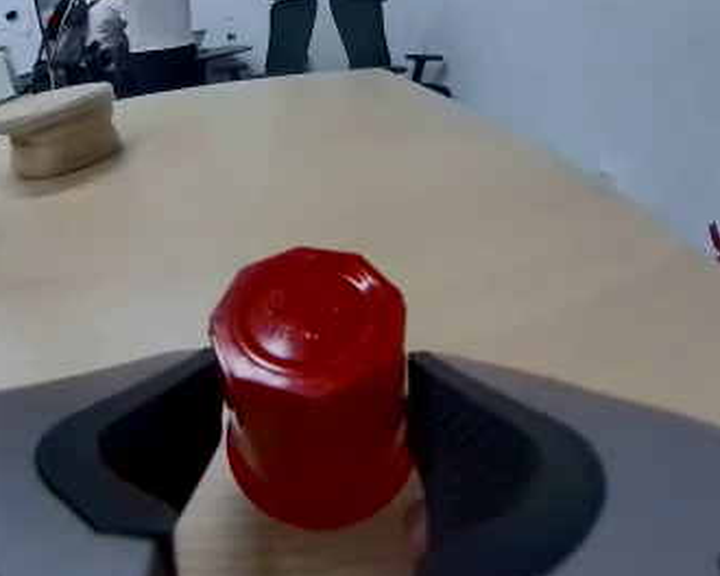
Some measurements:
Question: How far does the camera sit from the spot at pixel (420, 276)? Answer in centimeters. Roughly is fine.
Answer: Approximately 20 cm.

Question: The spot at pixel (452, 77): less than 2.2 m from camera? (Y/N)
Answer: Y.

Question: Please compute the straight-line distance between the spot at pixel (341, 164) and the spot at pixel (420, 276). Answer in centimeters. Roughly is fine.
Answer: 16 cm

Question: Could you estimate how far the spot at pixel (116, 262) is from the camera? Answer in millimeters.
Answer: 194 mm or so.

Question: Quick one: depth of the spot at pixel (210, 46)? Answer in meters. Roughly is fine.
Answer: Depth: 1.81 m.

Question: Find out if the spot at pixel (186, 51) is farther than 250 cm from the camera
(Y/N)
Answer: N.

